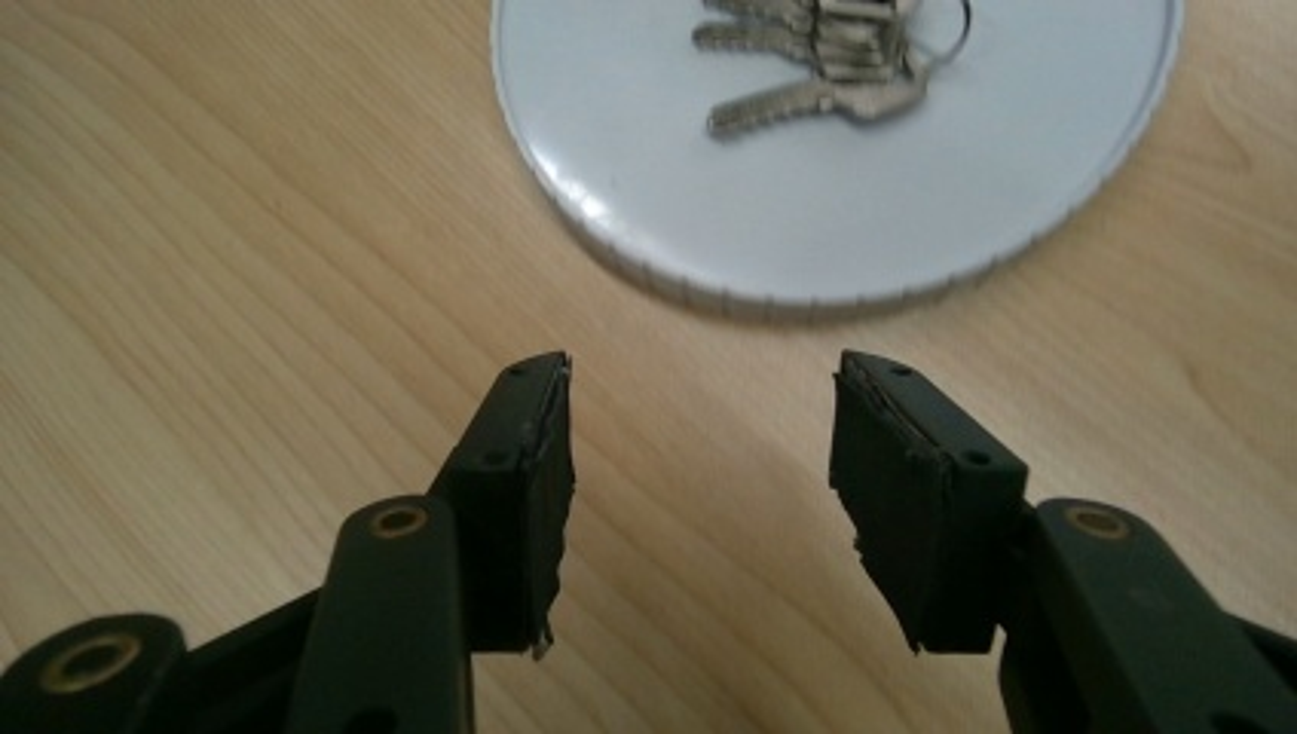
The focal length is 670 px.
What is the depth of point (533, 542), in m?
0.07
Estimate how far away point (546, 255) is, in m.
0.18
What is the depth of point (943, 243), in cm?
15.0
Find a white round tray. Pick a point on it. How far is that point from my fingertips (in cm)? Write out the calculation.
Where the fingertips would meet: pixel (700, 405), depth ≈ 11.2 cm
White round tray: pixel (858, 200), depth ≈ 15.6 cm
Forward = object depth - fingertip depth = 15.6 - 11.2 = 4.4 cm
Right of the fingertips ≈ 4.1 cm
Down from the fingertips ≈ -4.5 cm
Straight-line distance = √(forward² + right² + down²) = √(4.4² + 4.1² + (-4.5)²) = 7.5 cm
